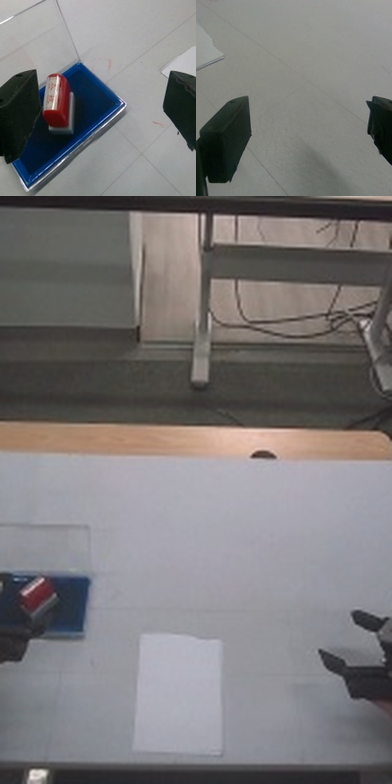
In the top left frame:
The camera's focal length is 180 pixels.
depth of point (25,175)
I need it in m.
0.170 m

how far apart the shallow blue tray located at (97,101) and point (34,17)
I need it in m.
0.114 m

Compute the norm of the vector from point (140,182) to point (61,122). I need it in m.
0.101 m

Could you check if the shallow blue tray located at (97,101) is closer to the camera than 0.41 m?
yep

